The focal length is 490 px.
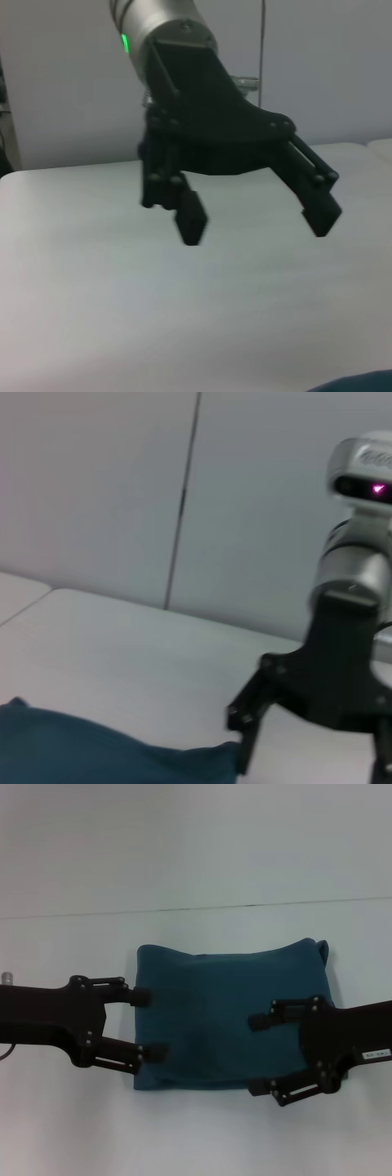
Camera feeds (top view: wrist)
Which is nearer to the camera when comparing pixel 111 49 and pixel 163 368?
pixel 163 368

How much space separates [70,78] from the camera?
2.572 ft

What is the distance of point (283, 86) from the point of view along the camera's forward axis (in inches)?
33.41

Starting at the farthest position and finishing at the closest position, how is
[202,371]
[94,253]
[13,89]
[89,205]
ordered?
[13,89], [89,205], [94,253], [202,371]

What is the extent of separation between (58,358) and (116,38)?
52.0cm

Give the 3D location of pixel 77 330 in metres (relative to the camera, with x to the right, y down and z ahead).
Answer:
(-0.106, 0.120, 0.444)

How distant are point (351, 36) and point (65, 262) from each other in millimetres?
592

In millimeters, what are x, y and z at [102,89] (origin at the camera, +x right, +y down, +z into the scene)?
(-151, -172, 801)

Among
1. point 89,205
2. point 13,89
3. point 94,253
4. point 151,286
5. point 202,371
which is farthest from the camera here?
point 13,89

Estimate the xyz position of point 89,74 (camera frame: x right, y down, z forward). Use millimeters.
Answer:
(-167, -193, 787)

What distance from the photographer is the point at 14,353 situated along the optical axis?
42.1 centimetres

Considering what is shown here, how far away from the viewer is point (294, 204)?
649 millimetres

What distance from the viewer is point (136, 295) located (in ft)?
1.598

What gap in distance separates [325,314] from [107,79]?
525mm

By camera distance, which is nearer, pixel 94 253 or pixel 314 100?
pixel 94 253

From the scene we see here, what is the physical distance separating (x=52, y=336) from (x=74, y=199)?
0.281 m

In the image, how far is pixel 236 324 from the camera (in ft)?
1.441

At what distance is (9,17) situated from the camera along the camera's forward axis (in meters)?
0.727

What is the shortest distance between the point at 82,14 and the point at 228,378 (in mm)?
582

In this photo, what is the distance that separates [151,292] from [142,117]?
1.349 feet

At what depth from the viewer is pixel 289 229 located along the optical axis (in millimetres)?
591

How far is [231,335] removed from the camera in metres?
0.427
